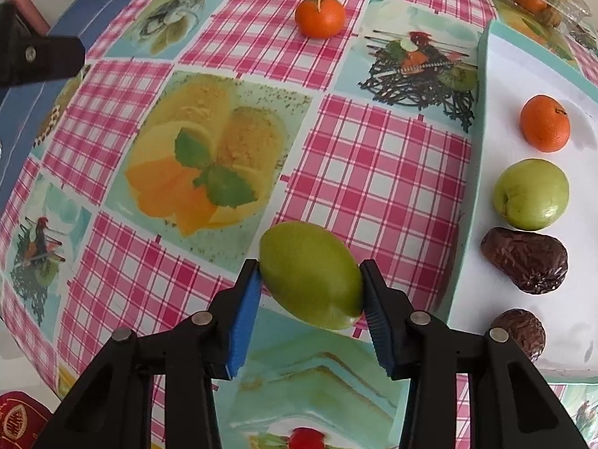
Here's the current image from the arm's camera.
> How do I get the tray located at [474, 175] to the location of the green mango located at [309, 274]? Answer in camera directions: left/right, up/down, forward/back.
84 mm left, 39 mm down and 23 mm back.
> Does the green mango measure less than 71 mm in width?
Yes.
